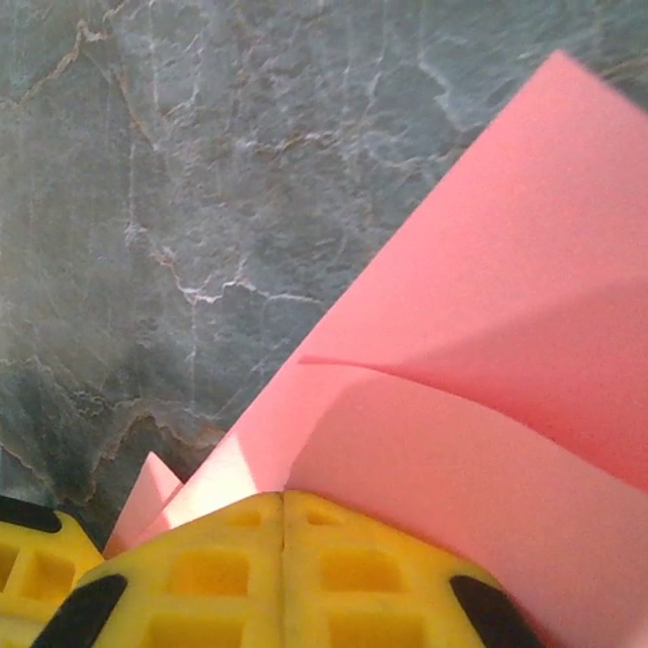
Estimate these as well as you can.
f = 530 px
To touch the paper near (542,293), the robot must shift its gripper 3.0 centimetres to the right, 4.8 centimetres up and 1.1 centimetres back.
